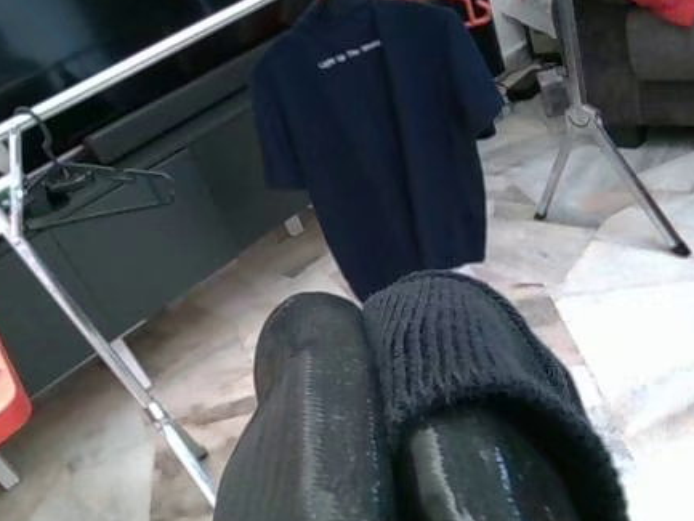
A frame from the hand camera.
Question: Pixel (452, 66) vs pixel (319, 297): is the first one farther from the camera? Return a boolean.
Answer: True

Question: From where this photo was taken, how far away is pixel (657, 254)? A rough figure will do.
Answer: 56 inches.

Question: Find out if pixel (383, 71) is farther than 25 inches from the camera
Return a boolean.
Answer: True

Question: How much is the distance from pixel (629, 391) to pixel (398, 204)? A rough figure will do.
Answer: 21 inches.

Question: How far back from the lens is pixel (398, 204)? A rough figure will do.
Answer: 48 inches.

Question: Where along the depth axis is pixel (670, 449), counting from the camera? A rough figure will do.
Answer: 40 inches.

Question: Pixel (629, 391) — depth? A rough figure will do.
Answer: 45 inches.

